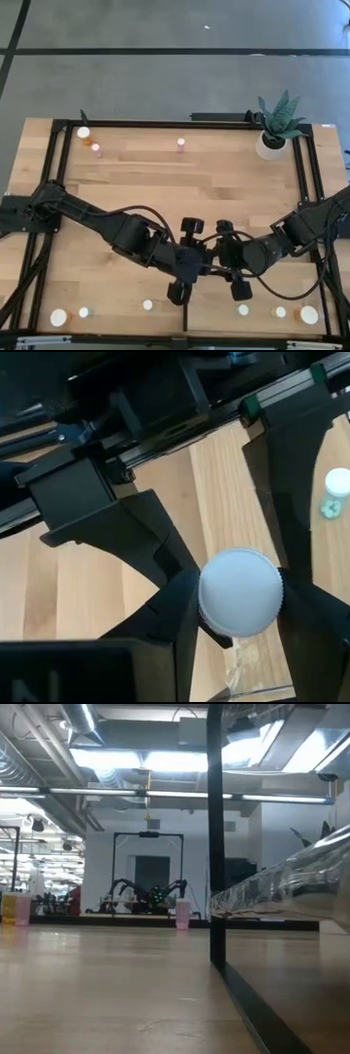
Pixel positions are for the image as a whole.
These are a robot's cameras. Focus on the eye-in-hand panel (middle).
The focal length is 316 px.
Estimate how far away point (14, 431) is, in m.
0.54
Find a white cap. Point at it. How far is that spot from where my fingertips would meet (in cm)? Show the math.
Where the fingertips would meet: at (241, 585), depth: about 11.0 cm
White cap: at (237, 593), depth: about 9.7 cm
Ahead = object depth - fingertip depth = 9.7 - 11.0 = -1.3 cm
Right of the fingertips: about -0.2 cm
Down from the fingertips: about 0.0 cm
Total distance = sqrt(ahead^2 + right^2 + down^2) = sqrt((-1.3)^2 + (-0.2)^2 + 0.0^2) = 1.3 cm
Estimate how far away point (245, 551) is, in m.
0.10
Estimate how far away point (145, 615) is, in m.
0.07
